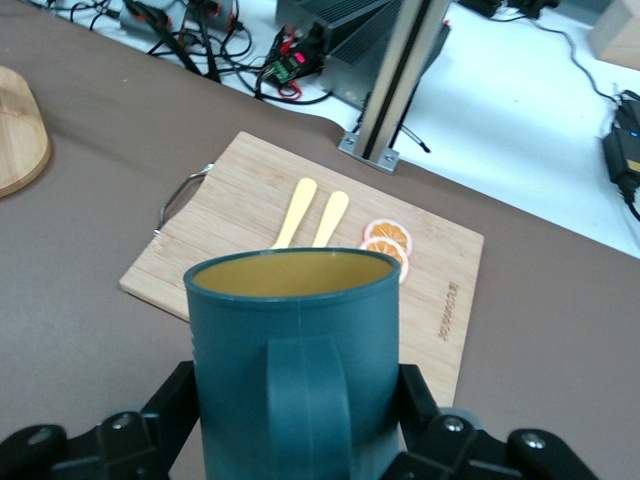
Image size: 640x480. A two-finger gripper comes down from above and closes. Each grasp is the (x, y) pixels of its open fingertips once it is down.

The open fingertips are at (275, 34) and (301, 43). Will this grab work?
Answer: Yes

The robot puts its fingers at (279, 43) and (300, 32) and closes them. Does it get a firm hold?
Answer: No

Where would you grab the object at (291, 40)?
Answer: [[267, 41], [301, 47]]

